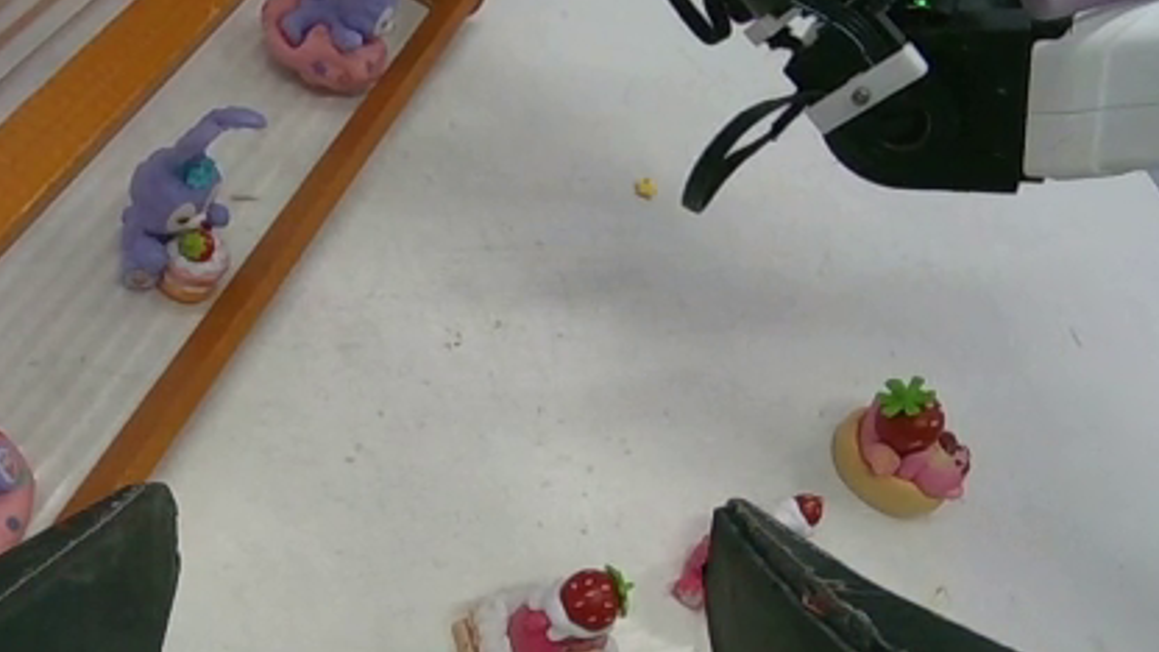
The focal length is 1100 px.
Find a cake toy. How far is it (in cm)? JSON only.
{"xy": [904, 463], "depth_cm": 51.9}
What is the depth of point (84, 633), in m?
0.12
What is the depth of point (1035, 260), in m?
0.71
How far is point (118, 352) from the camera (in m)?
0.42
